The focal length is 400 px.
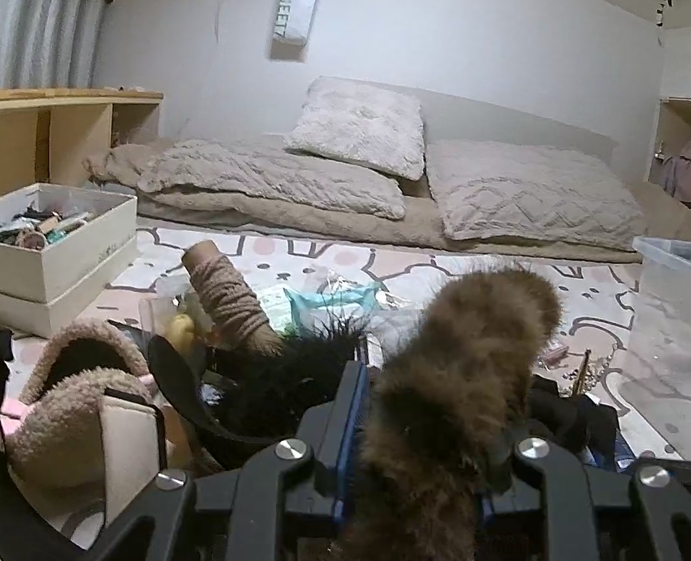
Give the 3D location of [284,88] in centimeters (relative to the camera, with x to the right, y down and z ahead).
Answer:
(-22.3, -63.3, 122.0)

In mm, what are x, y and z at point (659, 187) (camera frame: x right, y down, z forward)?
(1207, -367, 1174)

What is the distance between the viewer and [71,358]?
0.984 feet

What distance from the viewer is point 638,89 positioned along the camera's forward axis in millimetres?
1175

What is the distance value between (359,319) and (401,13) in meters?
1.172

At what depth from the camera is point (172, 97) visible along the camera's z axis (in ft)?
3.992

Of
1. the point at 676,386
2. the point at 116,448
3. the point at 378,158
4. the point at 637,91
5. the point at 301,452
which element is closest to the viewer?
the point at 301,452

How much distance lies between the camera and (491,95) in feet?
4.007

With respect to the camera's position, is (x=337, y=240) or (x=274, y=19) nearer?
(x=337, y=240)

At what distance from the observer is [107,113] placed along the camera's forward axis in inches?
35.73

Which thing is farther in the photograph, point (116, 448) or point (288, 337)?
point (288, 337)

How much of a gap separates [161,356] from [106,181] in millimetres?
882

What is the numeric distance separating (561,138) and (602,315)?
0.937m

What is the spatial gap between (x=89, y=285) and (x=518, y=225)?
94.2 cm

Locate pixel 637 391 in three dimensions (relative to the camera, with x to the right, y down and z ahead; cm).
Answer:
(35.7, 14.4, 39.0)

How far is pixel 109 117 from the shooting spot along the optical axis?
91.5 centimetres

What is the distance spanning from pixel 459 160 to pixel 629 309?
65.4 cm

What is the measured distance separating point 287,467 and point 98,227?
0.585m

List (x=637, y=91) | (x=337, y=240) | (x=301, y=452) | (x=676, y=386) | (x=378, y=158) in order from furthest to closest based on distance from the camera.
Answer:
(x=637, y=91) → (x=378, y=158) → (x=337, y=240) → (x=676, y=386) → (x=301, y=452)

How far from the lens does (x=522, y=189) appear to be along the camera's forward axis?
0.980m

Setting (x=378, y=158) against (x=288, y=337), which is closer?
(x=288, y=337)

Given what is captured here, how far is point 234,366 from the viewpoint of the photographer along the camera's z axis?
376mm

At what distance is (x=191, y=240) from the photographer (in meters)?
0.792
